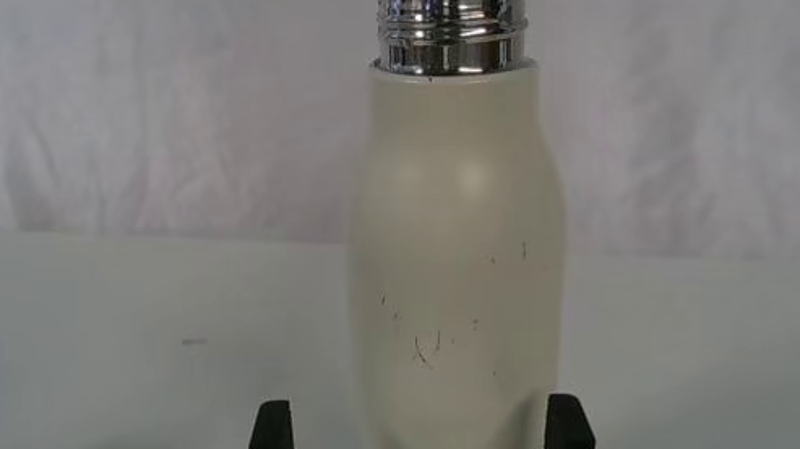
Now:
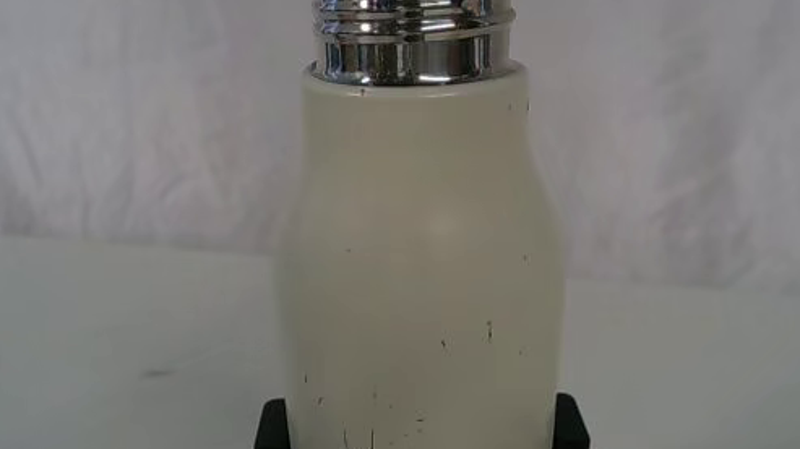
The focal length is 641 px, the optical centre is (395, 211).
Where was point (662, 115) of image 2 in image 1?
[630, 104]
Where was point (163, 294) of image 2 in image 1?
[188, 276]
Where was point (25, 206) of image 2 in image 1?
[43, 205]
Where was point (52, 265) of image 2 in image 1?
[80, 255]
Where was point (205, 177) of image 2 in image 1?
[215, 172]
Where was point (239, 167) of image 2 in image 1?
[247, 162]
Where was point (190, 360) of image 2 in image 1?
[222, 330]
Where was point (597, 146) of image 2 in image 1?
[574, 133]
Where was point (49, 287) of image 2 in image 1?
[81, 275]
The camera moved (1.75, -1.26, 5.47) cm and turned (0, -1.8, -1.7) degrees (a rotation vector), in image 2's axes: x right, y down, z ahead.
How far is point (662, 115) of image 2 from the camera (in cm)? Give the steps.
Same point in image 1: (630, 104)
Lens distortion: small
With the camera's turn undone = (630, 104) rotated by (0, 1.8, 1.7) degrees = (656, 110)
Shift in x = 656 - 662 = -6 px, too small to triangulate
Depth ~ 48.0 cm
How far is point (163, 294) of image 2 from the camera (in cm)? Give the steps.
Same point in image 1: (188, 276)
Lens distortion: small
With the camera's turn undone = (188, 276) rotated by (0, 1.8, 1.7) degrees = (208, 270)
Shift in x = 208 - 163 = 45 px
Pixels from centre = 208 - 395 = -187 px
Depth = (focal length * move right - pixels from centre * move ahead) / shift = (641 * 1.75 - (-187) * 5.47) / 45 = (1121.75 - (-1022.89)) / 45 = 2144.64 / 45 = 47.7 cm
